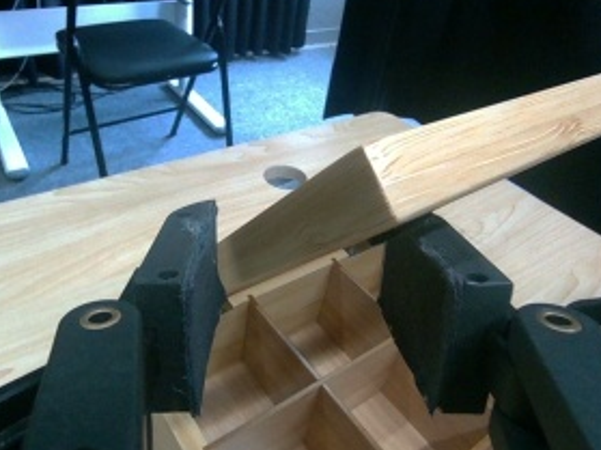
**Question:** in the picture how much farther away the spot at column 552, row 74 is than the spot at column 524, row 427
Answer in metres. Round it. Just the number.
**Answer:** 1.2

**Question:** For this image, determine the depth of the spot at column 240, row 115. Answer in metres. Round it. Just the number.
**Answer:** 1.9

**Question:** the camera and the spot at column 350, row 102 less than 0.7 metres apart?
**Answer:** No

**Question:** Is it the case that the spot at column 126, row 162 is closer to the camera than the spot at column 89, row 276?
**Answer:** No

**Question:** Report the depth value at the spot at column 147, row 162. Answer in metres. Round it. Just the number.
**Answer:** 1.5

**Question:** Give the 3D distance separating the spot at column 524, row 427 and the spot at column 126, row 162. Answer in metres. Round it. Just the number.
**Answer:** 1.6

